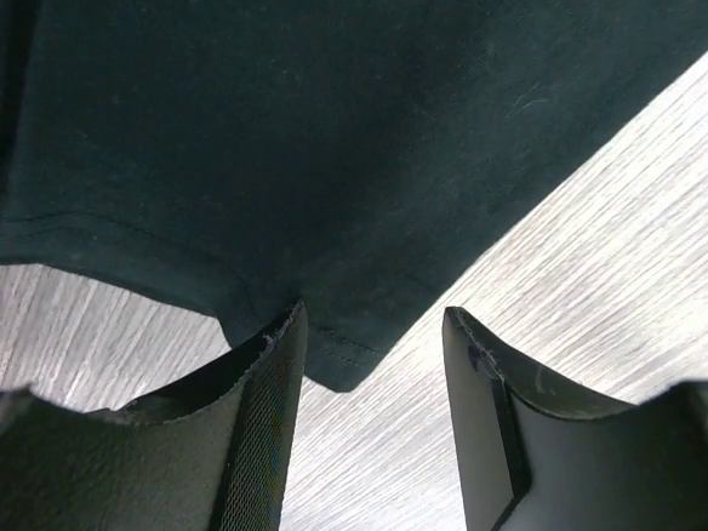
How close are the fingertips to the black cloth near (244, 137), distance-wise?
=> 6.4cm.
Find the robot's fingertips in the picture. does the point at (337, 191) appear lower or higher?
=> Higher.
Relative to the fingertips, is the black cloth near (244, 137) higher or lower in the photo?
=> Higher.
